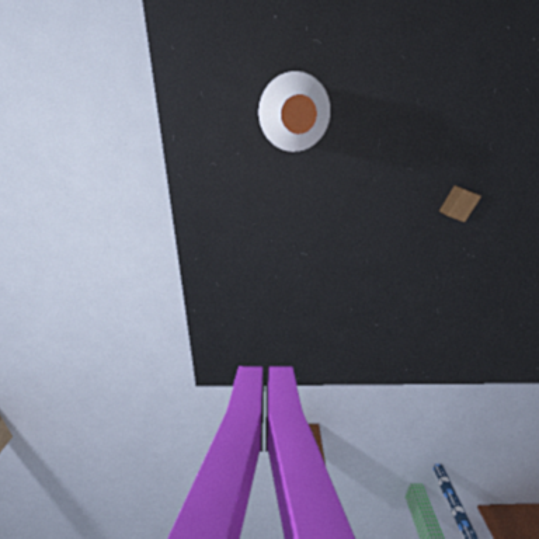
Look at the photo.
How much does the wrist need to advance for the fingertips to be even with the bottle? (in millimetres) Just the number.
212

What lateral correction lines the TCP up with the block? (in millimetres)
265 right

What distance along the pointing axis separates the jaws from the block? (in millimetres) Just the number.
344

